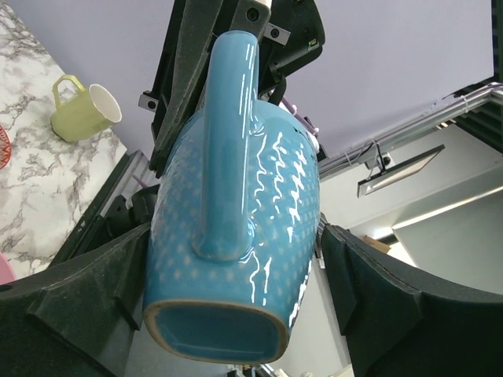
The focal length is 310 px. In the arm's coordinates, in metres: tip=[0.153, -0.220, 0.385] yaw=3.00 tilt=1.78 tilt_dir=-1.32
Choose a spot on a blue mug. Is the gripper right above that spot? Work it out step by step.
Blue mug: pixel (236, 215)
Where the gripper would land: (240, 231)
Offset right in the image ~ -0.028 m
Offset up in the image ~ -0.043 m, ignoring height (the point only appears above the landing spot because of the viewpoint)
Image right, in the arm's axes = (cos(yaw), sin(yaw)) = (cos(3.00), sin(3.00)) = (-0.990, 0.141)
Image up, in the arm's axes = (-sin(yaw), cos(yaw)) = (-0.141, -0.990)
Move = offset right * image right + offset up * image up = -0.028 * (-0.990, 0.141) + (-0.043) * (-0.141, -0.990) = (0.034, 0.039) m
New position = tip + move = (0.153, -0.220) + (0.034, 0.039) = (0.187, -0.181) m
Distance to move = sqrt(0.034**2 + 0.039**2) = 0.052 m
Lined up (within 0.02 m)? 0.052 >= 0.02, so no
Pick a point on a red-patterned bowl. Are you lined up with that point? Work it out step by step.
Red-patterned bowl: pixel (5, 151)
Where the gripper would land: (240, 231)
Offset right in the image ~ -0.126 m
Offset up in the image ~ 0.280 m
Image right, in the arm's axes = (cos(yaw), sin(yaw)) = (cos(3.00), sin(3.00)) = (-0.990, 0.141)
Image up, in the arm's axes = (-sin(yaw), cos(yaw)) = (-0.141, -0.990)
Move = offset right * image right + offset up * image up = -0.126 * (-0.990, 0.141) + 0.280 * (-0.141, -0.990) = (0.085, -0.295) m
New position = tip + move = (0.153, -0.220) + (0.085, -0.295) = (0.238, -0.515) m
Distance to move = sqrt(0.085**2 + (-0.295)**2) = 0.307 m
Lined up (within 0.02 m)? 0.307 >= 0.02, so no
